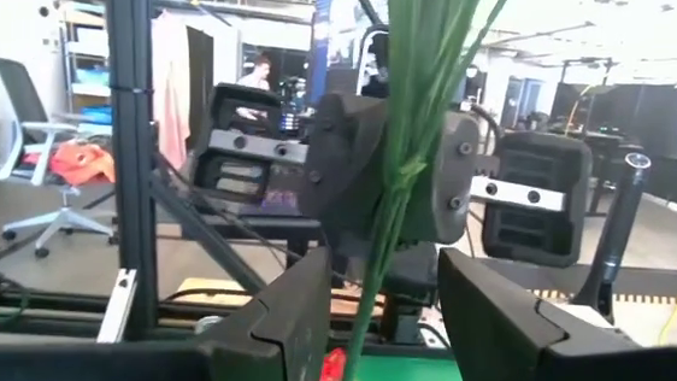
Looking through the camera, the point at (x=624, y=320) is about 7.5 feet away.
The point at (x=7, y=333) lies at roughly 1.7 feet from the camera.
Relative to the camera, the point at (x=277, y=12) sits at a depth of 15.0 feet.
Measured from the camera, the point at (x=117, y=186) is 1.5 feet away.
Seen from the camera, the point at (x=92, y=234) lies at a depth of 8.9 feet.
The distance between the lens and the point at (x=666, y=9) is 13.6 feet.
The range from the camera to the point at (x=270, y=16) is 15.1 feet.
